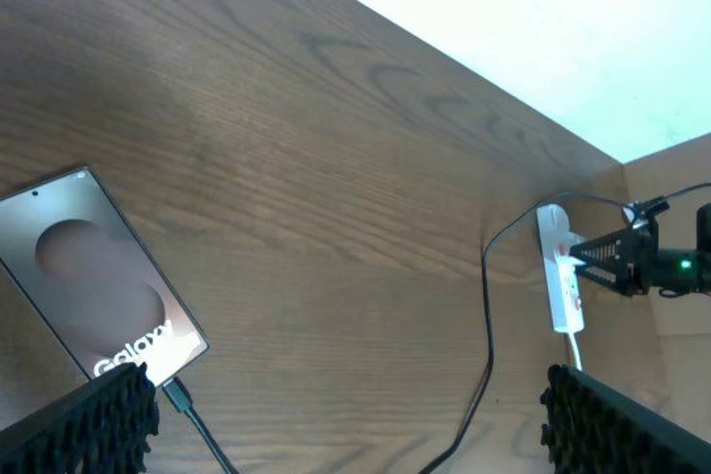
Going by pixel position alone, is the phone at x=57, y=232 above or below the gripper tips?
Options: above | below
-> above
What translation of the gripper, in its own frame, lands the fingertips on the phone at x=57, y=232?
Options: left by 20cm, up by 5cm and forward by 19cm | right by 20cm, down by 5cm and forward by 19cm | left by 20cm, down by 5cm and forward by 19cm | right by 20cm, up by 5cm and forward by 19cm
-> left by 20cm, down by 5cm and forward by 19cm
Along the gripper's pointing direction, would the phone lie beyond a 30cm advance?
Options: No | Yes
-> No
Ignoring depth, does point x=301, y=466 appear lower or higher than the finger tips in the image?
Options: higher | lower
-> lower
